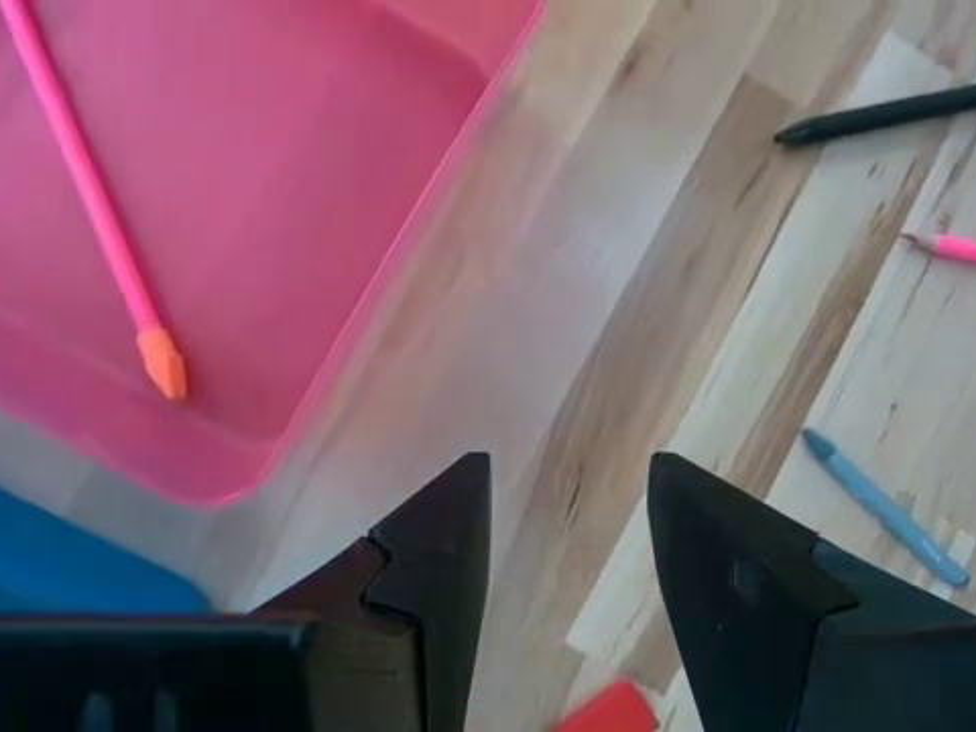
- If the long pink pencil located at 161,356 and the red eraser located at 613,700 were packed into a tray keeping their left-to-right order from the photo, which end would the long pink pencil located at 161,356 go in, right or left?
- Left
- If the photo is revealed on screen with an upward wipe, which of the long pink pencil located at 161,356 or the red eraser located at 613,700 shows up first?
- The red eraser
- When passing the red eraser located at 613,700 over to the long pink pencil located at 161,356, does the object travel leftward in the photo?
- Yes
